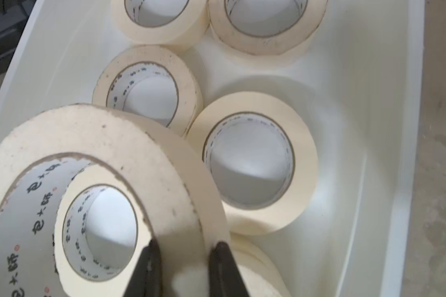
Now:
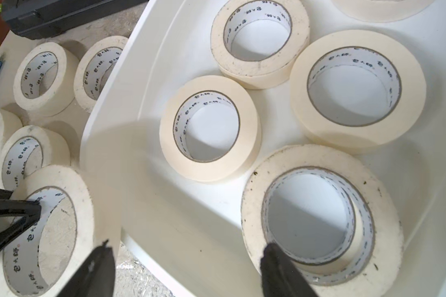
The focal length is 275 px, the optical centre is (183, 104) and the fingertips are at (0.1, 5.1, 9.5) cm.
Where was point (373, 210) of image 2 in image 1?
out of view
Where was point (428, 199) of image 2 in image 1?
[333, 294]
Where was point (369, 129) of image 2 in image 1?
[272, 210]
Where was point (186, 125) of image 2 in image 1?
[84, 221]
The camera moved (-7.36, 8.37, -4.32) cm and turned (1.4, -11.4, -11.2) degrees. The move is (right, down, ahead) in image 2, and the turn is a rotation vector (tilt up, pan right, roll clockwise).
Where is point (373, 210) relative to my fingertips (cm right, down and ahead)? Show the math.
Match in image 1: out of view, so can't triangulate
Estimated depth ≈ 20.4 cm
Right of the camera ≈ 14.2 cm
Down from the camera ≈ 7.3 cm
Offset = (right, down, depth) − fingertips = (14.2, 7.3, 20.4) − (0.1, 5.1, 9.5) = (14.1, 2.2, 10.9) cm
Is that point where the fingertips would close? no
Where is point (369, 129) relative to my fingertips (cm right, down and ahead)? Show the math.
Match in image 1: (272, 210)
Lens distortion: small
Without the rotation = (272, 210) rotated by (-1.4, 11.4, 11.2) degrees = (312, 249)
Shift in y = 249 − 129 = 120 px
Pixels from centre = 249 − 104 = 145 px
Depth = (focal length × move down − pixels from centre × move ahead) / shift = (275 × 8.37 − 145 × (-4.32)) / 120 = (2301.75 − (-626.4)) / 120 = 2928.15 / 120 = 24.4 cm
Right of the camera ≈ 16.6 cm
Down from the camera ≈ 2.1 cm
Offset = (right, down, depth) − fingertips = (16.6, 2.1, 24.4) − (0.1, 5.1, 9.5) = (16.5, -3.0, 14.9) cm
Is that point where the fingertips would close? no
